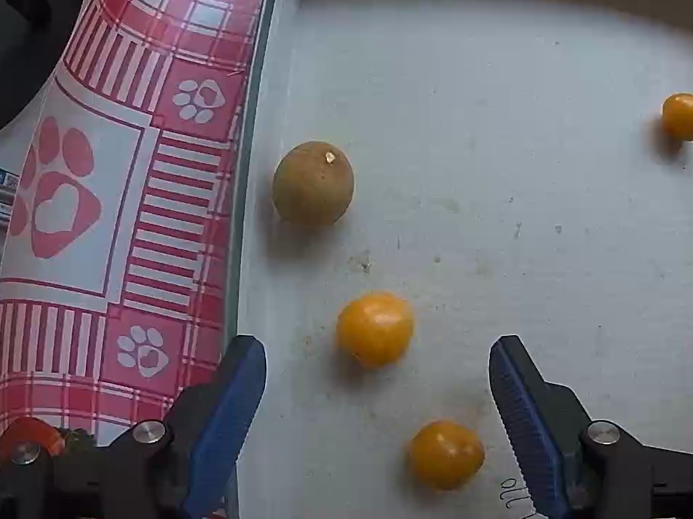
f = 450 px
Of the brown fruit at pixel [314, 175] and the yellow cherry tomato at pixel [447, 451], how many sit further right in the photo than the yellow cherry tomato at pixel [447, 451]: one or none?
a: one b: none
b: none
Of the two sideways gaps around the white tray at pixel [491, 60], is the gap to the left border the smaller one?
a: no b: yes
a: no
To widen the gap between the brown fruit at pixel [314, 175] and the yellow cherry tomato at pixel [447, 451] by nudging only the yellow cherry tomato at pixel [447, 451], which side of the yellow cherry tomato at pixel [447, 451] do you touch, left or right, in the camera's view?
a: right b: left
b: left
